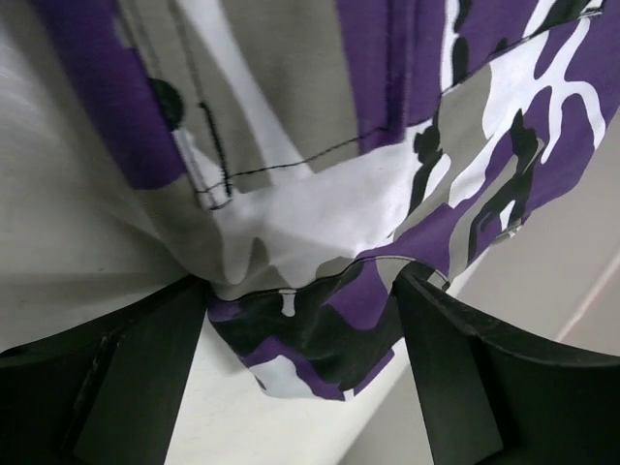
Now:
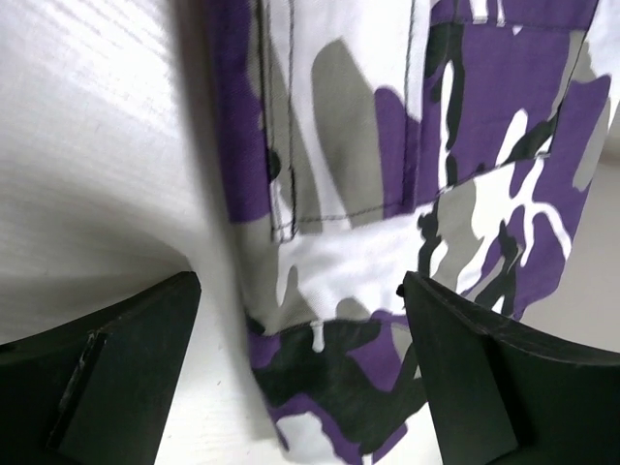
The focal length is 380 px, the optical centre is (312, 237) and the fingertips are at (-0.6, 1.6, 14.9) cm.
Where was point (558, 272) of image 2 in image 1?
[582, 166]
